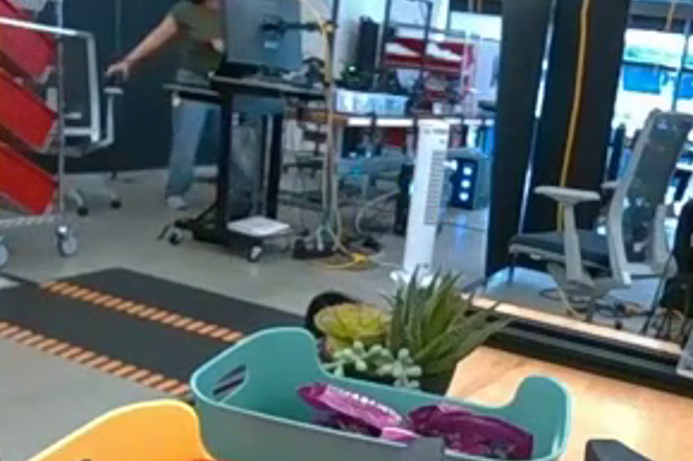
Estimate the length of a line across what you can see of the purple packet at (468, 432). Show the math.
Actual span ≈ 7.4 cm
Edges: (409, 415), (531, 450)
Apparent span = √((531 − 409)² + (450 − 415)²) = 127 px
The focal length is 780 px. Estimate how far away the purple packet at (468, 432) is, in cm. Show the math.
Distance from the camera = focal length × actual span ÷ apparent span = 780 × 7.4 ÷ 127 = 45.4 cm
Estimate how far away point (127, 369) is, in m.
2.454
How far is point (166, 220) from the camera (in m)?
4.507
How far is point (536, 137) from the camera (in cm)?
319.6
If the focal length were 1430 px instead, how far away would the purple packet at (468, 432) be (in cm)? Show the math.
Distance from the camera = focal length × actual span ÷ apparent span = 1430 × 7.4 ÷ 127 = 83.3 cm
